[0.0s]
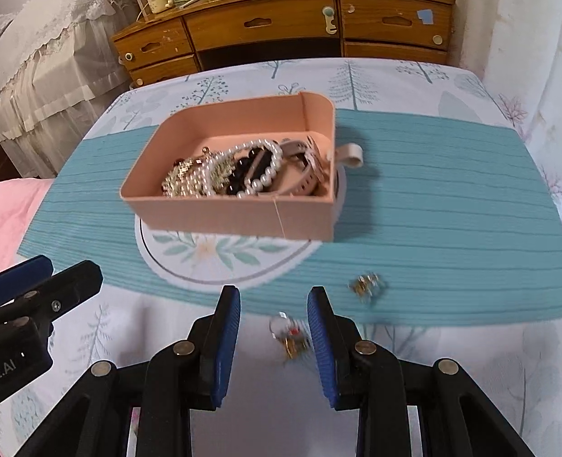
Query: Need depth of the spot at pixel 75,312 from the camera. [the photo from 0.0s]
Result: 20 centimeters.
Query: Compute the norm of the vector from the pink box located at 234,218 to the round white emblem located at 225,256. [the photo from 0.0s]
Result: 3 centimeters.
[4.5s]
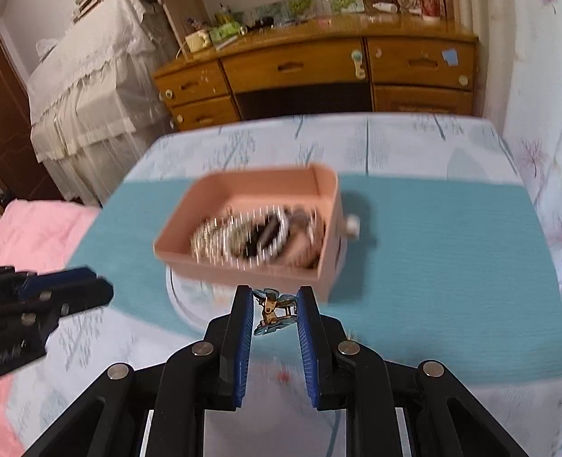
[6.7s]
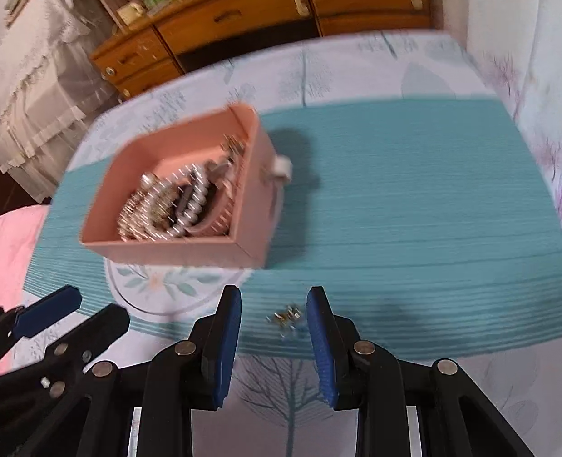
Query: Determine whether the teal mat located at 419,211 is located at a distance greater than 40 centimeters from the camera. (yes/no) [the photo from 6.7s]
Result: No.
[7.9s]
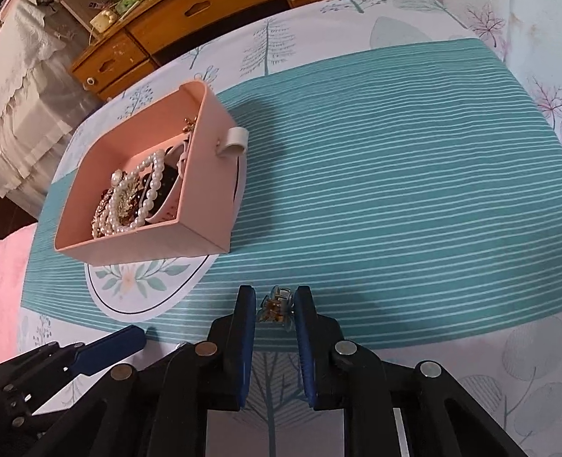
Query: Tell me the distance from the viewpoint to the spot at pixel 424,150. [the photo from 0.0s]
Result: 24 centimeters.
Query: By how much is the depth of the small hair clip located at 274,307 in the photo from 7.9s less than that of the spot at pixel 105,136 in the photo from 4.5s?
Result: 102 centimeters.
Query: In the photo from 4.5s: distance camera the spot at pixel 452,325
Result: 18 centimeters.
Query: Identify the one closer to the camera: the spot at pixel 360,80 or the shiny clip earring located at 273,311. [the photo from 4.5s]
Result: The shiny clip earring located at 273,311.
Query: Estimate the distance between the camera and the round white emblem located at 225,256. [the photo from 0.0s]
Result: 21 centimeters.
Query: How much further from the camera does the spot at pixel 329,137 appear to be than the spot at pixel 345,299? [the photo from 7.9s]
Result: 4 centimeters.
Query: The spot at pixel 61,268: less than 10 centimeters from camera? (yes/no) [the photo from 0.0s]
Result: No.
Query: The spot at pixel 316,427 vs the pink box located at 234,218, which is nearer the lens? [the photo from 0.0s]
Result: The spot at pixel 316,427.
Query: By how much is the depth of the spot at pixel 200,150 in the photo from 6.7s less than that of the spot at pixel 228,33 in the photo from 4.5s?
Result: 76 centimeters.
